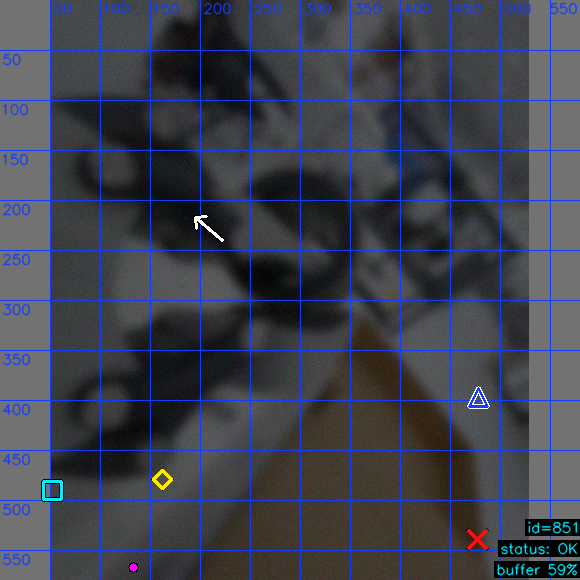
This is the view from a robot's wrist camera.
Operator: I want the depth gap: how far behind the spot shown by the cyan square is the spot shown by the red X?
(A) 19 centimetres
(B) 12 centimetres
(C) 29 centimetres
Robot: (A) 19 centimetres
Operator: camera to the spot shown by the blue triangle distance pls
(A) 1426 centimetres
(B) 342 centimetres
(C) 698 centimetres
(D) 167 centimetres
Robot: (B) 342 centimetres
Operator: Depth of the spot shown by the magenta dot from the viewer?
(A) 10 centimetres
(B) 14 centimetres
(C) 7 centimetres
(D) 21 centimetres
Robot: (D) 21 centimetres
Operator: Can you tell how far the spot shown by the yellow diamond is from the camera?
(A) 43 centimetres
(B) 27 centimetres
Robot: (B) 27 centimetres
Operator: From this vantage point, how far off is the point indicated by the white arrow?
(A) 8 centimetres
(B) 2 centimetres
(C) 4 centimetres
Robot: (A) 8 centimetres
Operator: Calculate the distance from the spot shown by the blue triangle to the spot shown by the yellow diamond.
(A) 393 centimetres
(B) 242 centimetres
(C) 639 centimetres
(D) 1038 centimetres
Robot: (A) 393 centimetres
